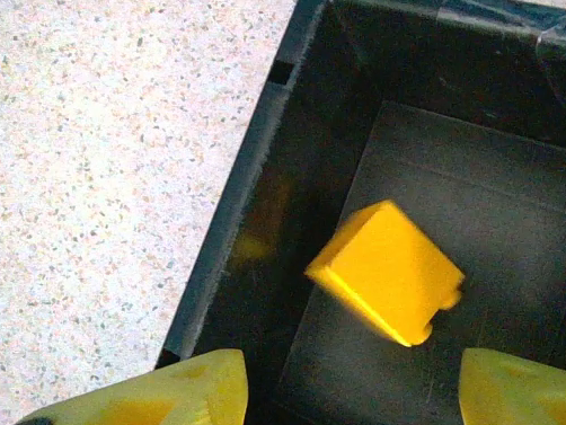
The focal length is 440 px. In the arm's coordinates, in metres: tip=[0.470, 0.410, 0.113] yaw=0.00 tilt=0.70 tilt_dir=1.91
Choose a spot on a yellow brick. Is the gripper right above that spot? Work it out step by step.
Yellow brick: at (387, 271)
Going straight down, the gripper lands at: (397, 343)
Error right in the image ≈ -0.002 m
Error up in the image ≈ 0.024 m
Image right, in the arm's axes = (cos(yaw), sin(yaw)) = (cos(0.00), sin(0.00)) = (1.000, 0.000)
Image up, in the arm's axes = (-sin(yaw), cos(yaw)) = (0.000, 1.000)
Move = error right × image right + error up × image up = -0.002 × (1.000, 0.000) + 0.024 × (0.000, 1.000) = (-0.002, 0.024) m
Target = tip + move = (0.470, 0.410) + (-0.002, 0.024) = (0.468, 0.434) m
Distance to move = √((-0.002)² + 0.024²) = 0.024 m
Lined up (within 0.02 m)? 0.024 ≥ 0.02, so no
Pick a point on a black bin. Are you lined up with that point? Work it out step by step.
Black bin: at (254, 158)
Going straight down, the gripper lands at: (397, 343)
Error right in the image ≈ -0.033 m
Error up in the image ≈ 0.054 m
Image right, in the arm's axes = (cos(yaw), sin(yaw)) = (cos(0.00), sin(0.00)) = (1.000, 0.000)
Image up, in the arm's axes = (-sin(yaw), cos(yaw)) = (0.000, 1.000)
Move = error right × image right + error up × image up = -0.033 × (1.000, 0.000) + 0.054 × (0.000, 1.000) = (-0.033, 0.054) m
Target = tip + move = (0.470, 0.410) + (-0.033, 0.054) = (0.437, 0.464) m
Distance to move = √((-0.033)² + 0.054²) = 0.063 m
Lined up (within 0.02 m)? 0.063 ≥ 0.02, so no
